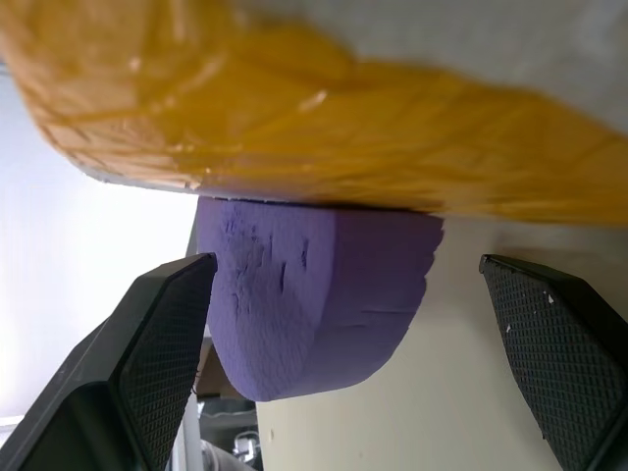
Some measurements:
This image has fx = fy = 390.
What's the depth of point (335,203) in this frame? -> It's roughly 7.3cm from the lens.
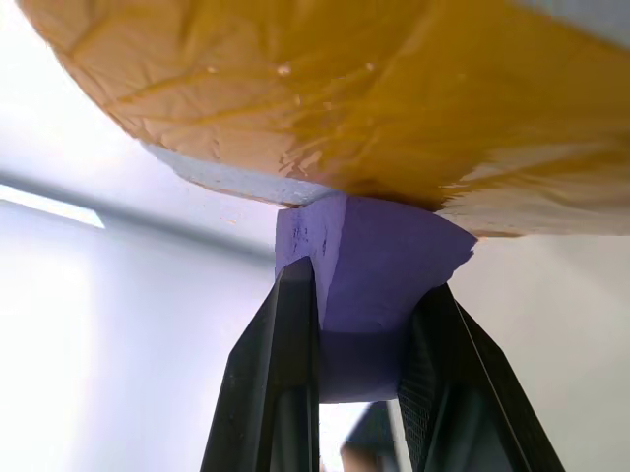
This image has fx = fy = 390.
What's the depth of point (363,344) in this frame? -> It's roughly 7.2cm from the lens.
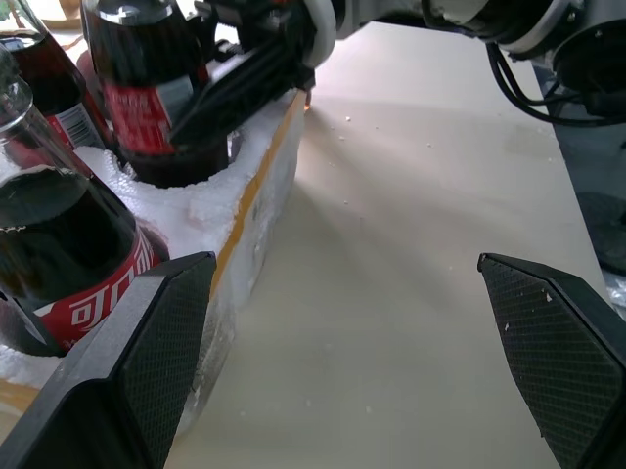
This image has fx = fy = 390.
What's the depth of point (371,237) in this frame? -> It's roughly 28.1cm from the lens.
